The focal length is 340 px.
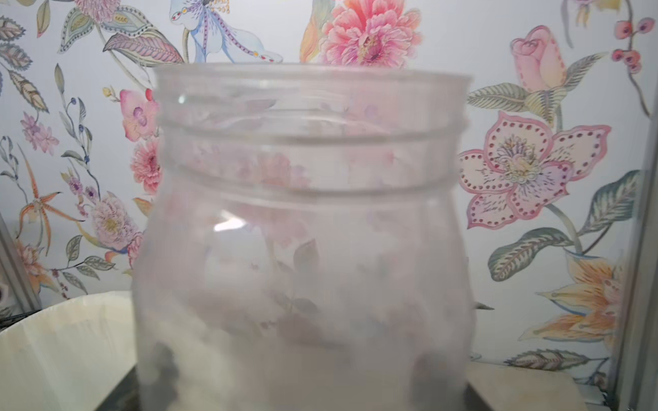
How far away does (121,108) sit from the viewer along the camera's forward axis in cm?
55.5

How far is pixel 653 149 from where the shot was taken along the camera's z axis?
425 millimetres

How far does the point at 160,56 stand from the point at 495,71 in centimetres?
48.4

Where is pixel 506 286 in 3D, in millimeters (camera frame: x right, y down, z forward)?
(251, 106, 535)

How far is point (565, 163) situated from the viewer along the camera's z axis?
1.496 feet

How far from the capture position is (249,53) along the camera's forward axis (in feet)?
1.56

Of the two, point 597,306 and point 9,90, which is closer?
point 597,306

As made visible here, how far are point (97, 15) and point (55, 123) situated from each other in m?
0.24

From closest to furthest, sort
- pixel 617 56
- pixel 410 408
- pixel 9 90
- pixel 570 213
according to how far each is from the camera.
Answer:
pixel 410 408, pixel 617 56, pixel 570 213, pixel 9 90

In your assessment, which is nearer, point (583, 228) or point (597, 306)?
point (583, 228)

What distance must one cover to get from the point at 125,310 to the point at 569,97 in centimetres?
53.1

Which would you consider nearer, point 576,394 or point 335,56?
point 335,56

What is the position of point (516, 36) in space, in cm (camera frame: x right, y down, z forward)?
(21.6, -18.6, 41.0)

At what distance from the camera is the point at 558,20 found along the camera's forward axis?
1.306 feet

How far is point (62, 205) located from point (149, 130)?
1.028 feet

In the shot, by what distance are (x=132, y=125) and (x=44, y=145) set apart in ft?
0.80

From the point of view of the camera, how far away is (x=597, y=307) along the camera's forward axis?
1.707 ft

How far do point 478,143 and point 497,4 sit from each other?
15.5 cm

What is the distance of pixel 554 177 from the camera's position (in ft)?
1.52

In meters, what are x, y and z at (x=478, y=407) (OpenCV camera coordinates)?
(0.030, 0.038, 0.077)

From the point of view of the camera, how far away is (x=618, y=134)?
43.3 centimetres

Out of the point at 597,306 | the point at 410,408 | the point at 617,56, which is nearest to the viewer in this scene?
the point at 410,408

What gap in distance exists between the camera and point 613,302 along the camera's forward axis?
51.3 cm
